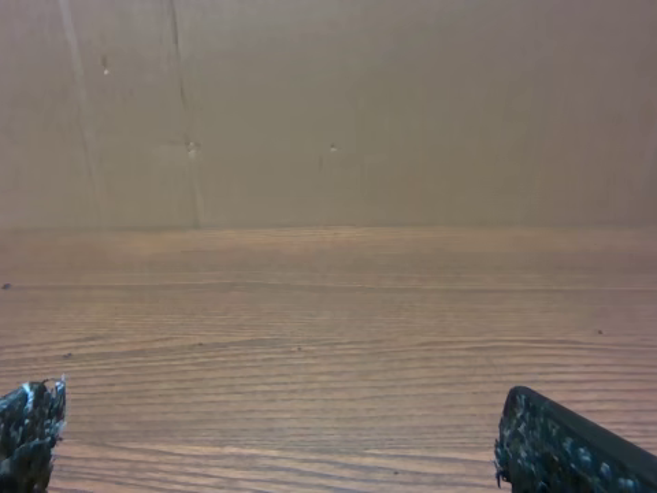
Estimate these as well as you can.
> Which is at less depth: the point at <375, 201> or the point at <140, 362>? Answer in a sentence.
The point at <140, 362> is closest.
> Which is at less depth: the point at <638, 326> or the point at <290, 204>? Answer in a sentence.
The point at <638, 326> is closest.
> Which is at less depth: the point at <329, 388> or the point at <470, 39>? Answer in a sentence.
The point at <329, 388> is closest.
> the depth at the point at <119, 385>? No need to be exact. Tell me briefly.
Approximately 14 in.
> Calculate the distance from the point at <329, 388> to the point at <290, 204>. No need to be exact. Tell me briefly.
Estimated: 13 in.
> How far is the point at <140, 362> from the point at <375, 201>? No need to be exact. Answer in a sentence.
That's roughly 15 in.
